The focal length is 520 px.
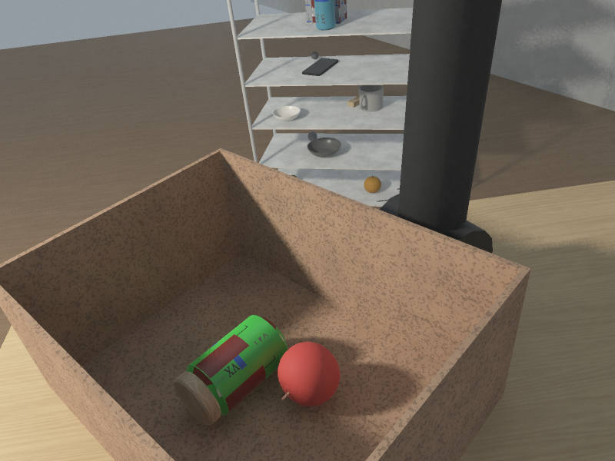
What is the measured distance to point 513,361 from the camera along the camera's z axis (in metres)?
0.563

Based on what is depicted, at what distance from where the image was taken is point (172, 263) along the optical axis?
2.171 feet

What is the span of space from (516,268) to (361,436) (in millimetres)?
220

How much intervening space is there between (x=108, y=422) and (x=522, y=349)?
0.428 m

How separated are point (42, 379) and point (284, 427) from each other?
296mm

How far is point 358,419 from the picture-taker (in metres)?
0.520

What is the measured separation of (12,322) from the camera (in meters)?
0.513

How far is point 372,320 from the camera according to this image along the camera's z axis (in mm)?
615

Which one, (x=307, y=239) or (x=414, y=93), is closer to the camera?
(x=414, y=93)

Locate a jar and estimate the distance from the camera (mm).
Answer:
(231, 369), 514 mm

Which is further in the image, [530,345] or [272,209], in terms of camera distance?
[272,209]

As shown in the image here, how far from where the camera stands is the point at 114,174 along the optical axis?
8.013 feet

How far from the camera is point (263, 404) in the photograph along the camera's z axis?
21.43 inches

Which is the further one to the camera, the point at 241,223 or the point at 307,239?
the point at 241,223

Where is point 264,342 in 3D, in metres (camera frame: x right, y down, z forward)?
(-0.044, 0.116, 0.540)

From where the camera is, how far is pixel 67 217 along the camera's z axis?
2.178 meters

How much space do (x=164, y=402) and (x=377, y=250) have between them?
28.0 centimetres

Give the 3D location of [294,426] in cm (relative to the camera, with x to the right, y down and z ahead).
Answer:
(-1.3, 19.6, 52.1)
